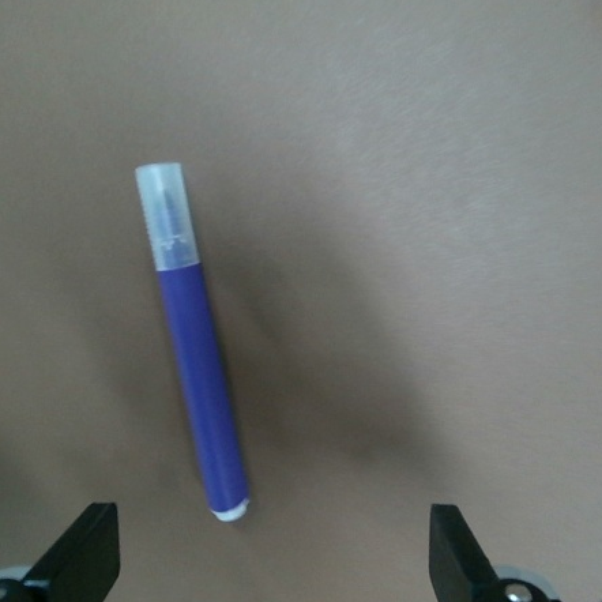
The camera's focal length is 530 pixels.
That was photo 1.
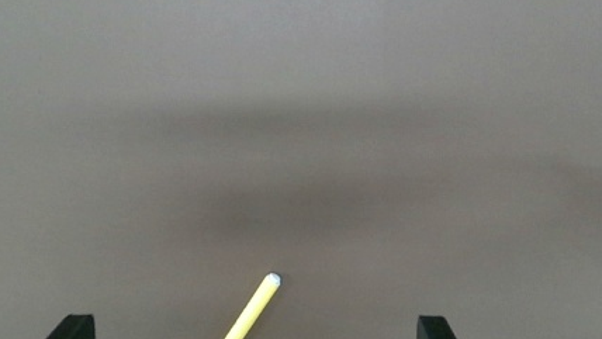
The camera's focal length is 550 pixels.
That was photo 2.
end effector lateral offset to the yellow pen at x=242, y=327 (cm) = 3.9 to the left
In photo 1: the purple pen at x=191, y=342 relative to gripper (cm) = 3.2 to the left, 5.0 up, 3.0 forward
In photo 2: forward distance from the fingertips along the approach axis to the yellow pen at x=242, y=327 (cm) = 36.2
